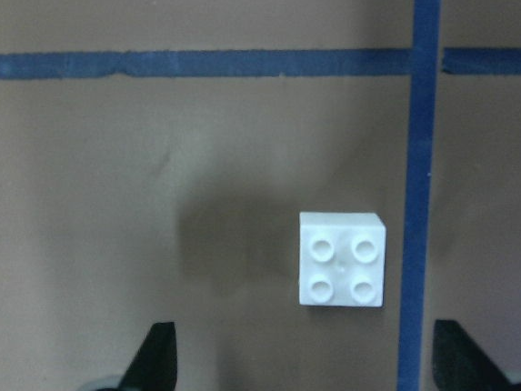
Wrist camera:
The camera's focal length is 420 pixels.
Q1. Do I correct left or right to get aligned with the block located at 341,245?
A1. Looks like right.

